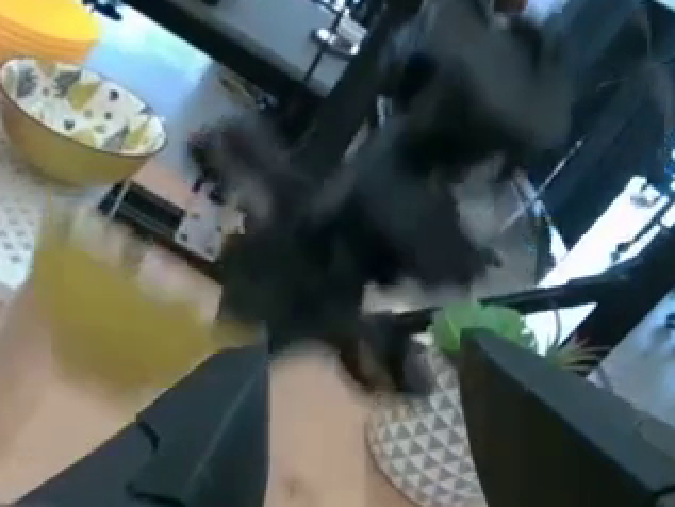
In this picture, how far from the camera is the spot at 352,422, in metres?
~0.677 metres.
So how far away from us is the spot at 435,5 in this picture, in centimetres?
~43.7 centimetres.
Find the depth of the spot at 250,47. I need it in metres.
~1.011 metres.
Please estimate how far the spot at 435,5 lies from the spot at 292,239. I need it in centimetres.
~20.7 centimetres.
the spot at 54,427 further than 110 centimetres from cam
No.
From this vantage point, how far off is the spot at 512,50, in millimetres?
~333 millimetres.
